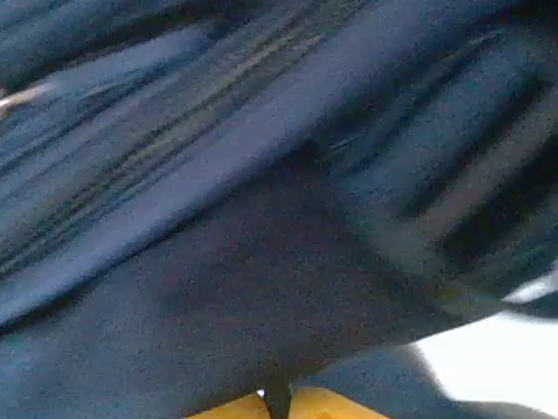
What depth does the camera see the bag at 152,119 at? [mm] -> roughly 98 mm
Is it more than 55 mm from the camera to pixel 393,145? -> yes
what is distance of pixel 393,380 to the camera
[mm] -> roughly 136 mm
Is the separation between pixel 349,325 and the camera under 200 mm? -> yes
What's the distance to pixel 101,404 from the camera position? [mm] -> roughly 97 mm
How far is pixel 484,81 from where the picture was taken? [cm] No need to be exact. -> roughly 9 cm
